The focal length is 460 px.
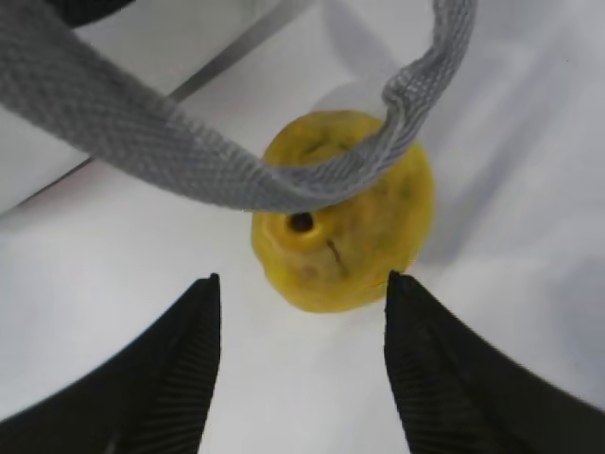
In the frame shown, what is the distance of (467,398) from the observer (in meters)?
0.069

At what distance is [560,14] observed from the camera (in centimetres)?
24.1

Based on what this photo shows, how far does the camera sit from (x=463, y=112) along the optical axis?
0.234m

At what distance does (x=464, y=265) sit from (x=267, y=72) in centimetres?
14.0

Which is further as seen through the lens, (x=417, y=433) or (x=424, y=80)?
(x=424, y=80)

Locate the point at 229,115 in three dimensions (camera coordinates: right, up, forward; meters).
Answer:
(-0.039, 0.049, 0.243)

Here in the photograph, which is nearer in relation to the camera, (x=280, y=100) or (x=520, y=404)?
(x=520, y=404)

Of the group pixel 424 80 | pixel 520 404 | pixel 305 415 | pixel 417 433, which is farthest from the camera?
pixel 305 415

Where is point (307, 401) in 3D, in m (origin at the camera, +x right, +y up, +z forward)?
(0.001, -0.084, 0.205)

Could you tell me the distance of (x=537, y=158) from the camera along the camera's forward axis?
0.225 metres

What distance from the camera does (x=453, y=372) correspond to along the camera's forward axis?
0.252 ft

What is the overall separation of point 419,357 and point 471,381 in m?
0.020

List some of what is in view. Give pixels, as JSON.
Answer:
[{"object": "grey webbing handle", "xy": [189, 155]}]

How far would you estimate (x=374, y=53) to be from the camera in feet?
0.796

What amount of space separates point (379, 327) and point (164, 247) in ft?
0.357

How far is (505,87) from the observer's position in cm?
23.6

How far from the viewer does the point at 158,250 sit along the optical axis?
22.6 centimetres
